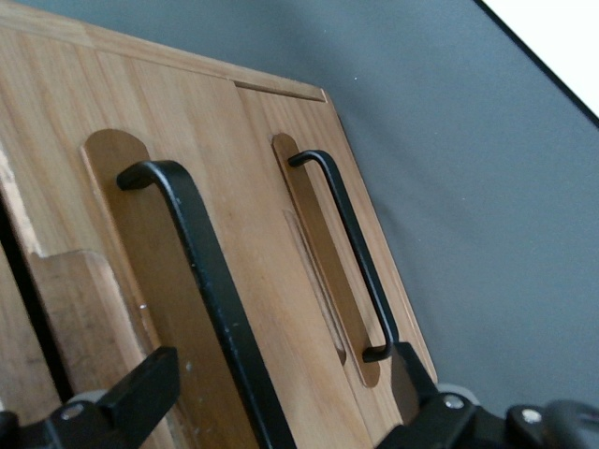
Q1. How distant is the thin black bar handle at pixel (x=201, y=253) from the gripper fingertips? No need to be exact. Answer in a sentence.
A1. The gap between the jaw tips and the thin black bar handle at pixel (x=201, y=253) is about 5 centimeters.

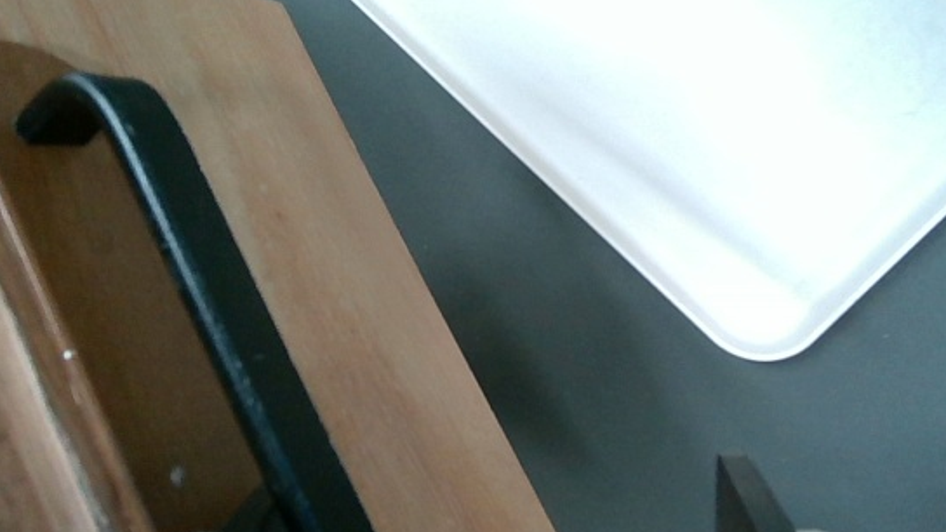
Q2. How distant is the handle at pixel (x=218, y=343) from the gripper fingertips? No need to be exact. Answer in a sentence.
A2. The gap between the jaw tips and the handle at pixel (x=218, y=343) is about 7 centimeters.

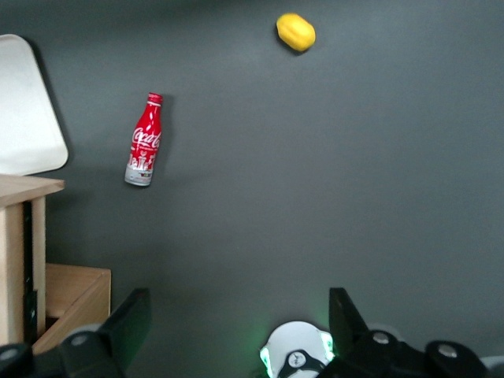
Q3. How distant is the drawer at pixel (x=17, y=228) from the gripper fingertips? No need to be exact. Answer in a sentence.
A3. The gap between the jaw tips and the drawer at pixel (x=17, y=228) is about 43 centimeters.

